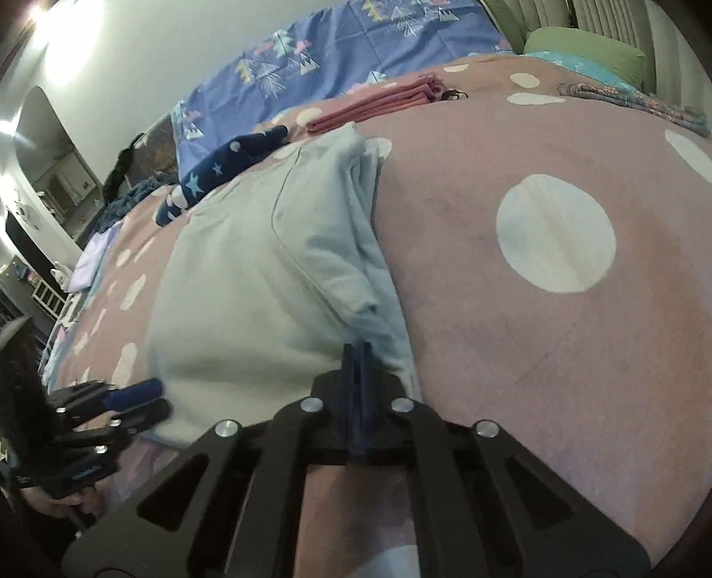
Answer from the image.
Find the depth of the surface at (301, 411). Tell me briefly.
Roughly 75 mm from the viewpoint.
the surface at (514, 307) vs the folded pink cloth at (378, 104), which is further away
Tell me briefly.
The more distant is the folded pink cloth at (378, 104).
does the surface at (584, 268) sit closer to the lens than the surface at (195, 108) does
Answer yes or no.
yes
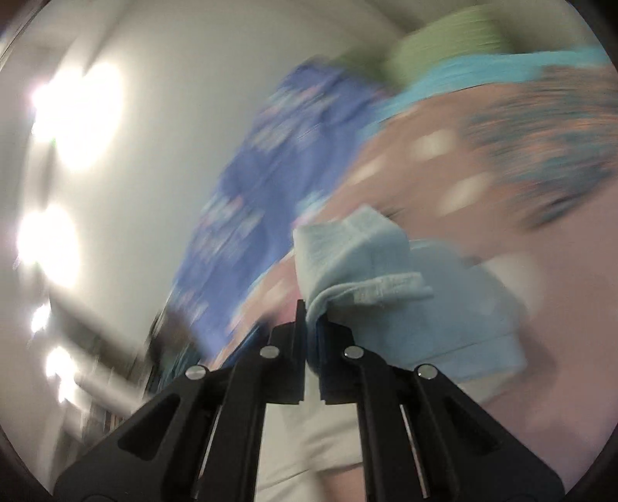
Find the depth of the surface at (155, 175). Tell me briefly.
Roughly 1090 mm from the viewpoint.
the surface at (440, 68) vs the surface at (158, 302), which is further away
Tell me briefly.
The more distant is the surface at (158, 302).
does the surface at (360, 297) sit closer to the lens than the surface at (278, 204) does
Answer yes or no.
yes
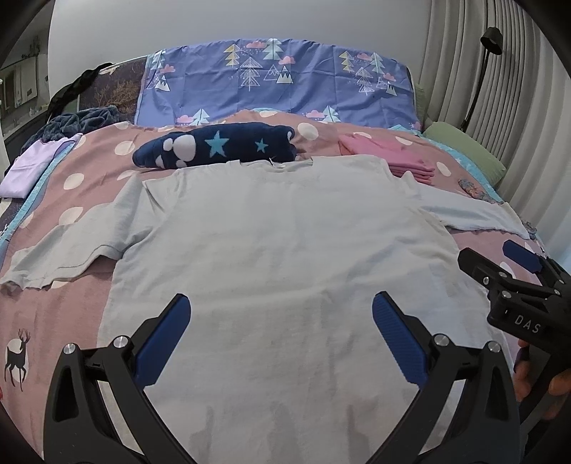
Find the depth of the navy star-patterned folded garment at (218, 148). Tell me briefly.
Roughly 418 mm from the viewpoint.
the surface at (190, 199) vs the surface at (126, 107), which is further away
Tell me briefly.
The more distant is the surface at (126, 107).
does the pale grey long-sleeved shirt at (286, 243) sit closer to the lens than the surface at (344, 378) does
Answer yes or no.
no
